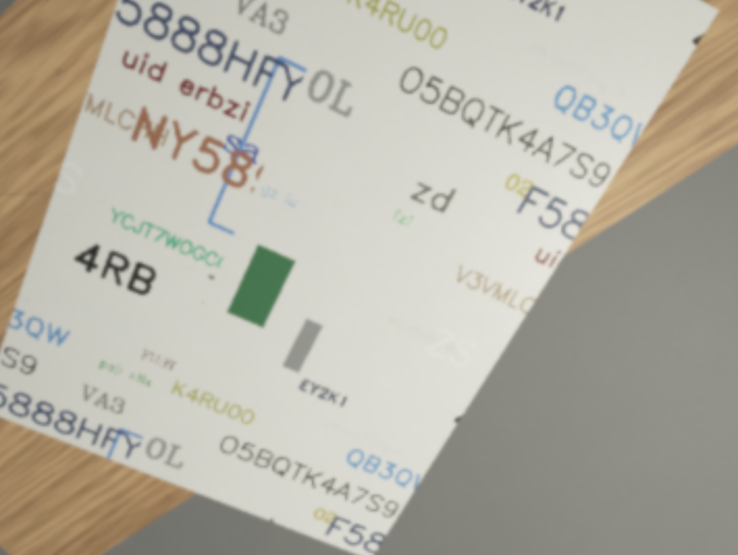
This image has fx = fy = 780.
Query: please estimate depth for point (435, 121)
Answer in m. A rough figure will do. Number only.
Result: 0.32
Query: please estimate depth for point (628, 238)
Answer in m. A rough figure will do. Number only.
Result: 0.34
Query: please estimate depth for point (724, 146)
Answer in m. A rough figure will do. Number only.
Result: 0.33
